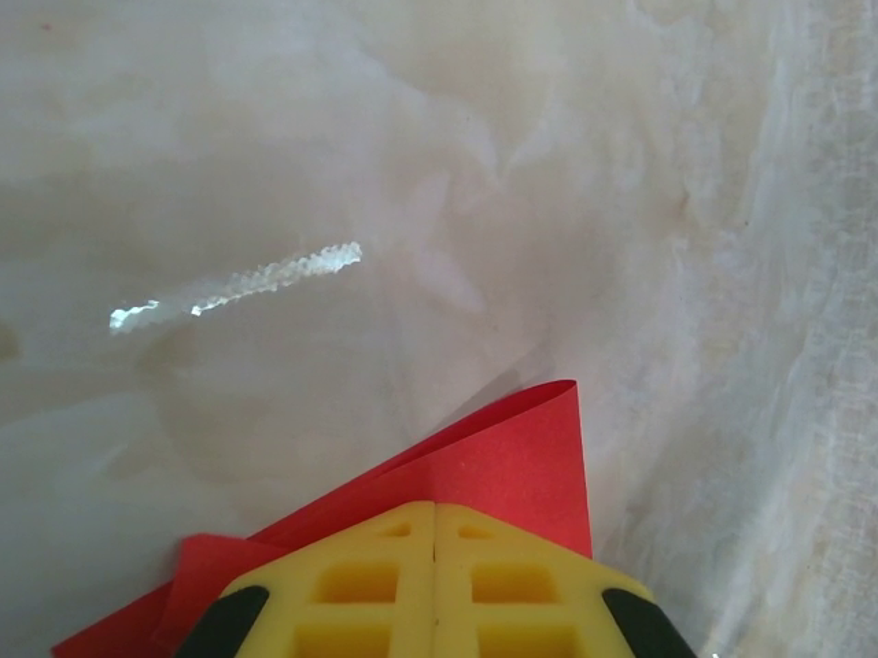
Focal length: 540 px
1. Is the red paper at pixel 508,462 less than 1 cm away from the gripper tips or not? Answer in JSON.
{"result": false}
